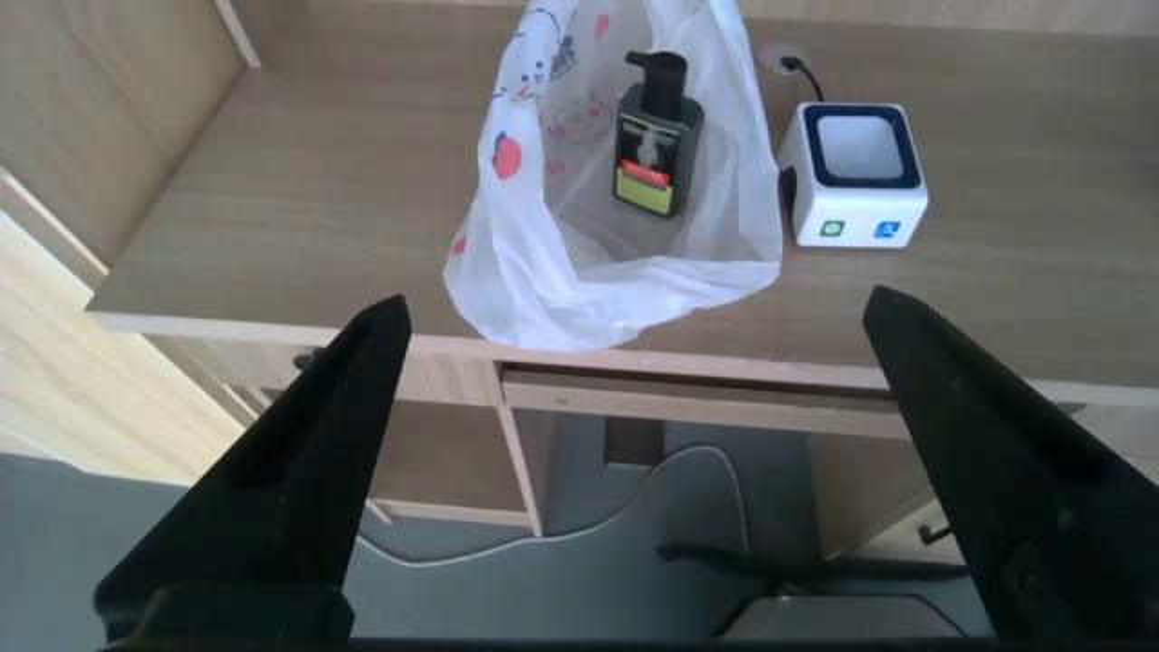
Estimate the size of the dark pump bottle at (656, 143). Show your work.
Physical size ≈ 13.0 cm
Opposite edges: (646, 209), (670, 54)
Apparent size = √((670 − 646)² + (209 − 54)²) = 157 px
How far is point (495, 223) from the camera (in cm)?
39.6
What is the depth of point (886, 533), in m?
0.844
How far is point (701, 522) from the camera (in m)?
1.097
